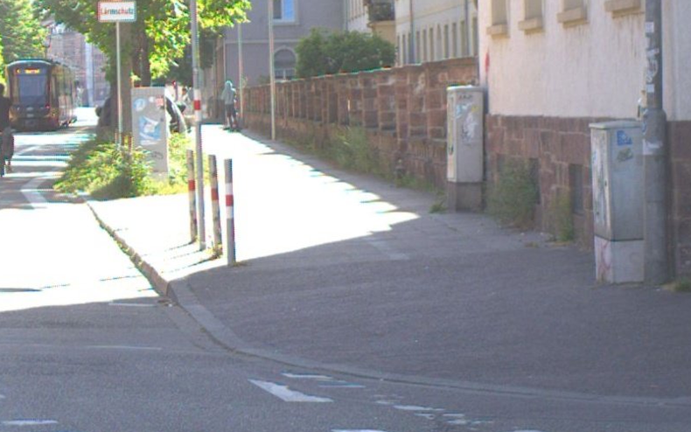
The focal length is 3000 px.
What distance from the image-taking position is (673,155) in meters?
20.0

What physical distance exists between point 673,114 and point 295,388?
4.93m

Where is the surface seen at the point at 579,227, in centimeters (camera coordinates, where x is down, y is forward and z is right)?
(10, 2557, 197)

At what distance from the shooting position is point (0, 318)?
21.2m

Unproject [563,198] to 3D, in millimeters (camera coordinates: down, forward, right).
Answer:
(-153, 27188, 1963)

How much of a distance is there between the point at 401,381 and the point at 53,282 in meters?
9.22

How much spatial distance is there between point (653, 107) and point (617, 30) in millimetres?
1932

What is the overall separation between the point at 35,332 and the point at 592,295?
3727 millimetres

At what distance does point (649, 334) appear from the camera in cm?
1809

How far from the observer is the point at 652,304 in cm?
1931

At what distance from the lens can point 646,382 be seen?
1629 centimetres

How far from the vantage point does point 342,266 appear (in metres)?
24.5

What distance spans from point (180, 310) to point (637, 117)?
374cm

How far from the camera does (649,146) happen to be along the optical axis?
20.3m

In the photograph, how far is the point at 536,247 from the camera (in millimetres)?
25103

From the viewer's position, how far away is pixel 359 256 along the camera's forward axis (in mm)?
25530

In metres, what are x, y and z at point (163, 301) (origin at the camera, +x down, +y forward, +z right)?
(0.67, 23.60, -1.44)
